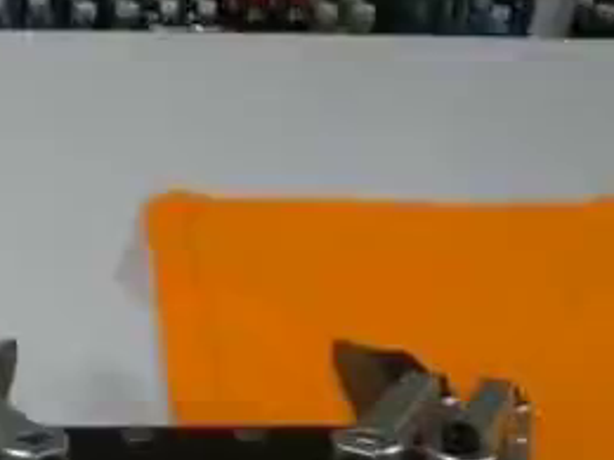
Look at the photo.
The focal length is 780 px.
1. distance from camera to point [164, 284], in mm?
336 mm, roughly.
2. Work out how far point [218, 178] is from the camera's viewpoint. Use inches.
The camera is 16.9 in from point [218, 178].
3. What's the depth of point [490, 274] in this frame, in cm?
Around 38.7 cm.
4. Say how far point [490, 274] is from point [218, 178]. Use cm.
I'd say 14.5 cm.
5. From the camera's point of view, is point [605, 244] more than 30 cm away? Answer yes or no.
yes
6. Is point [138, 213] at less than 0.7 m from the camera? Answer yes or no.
yes
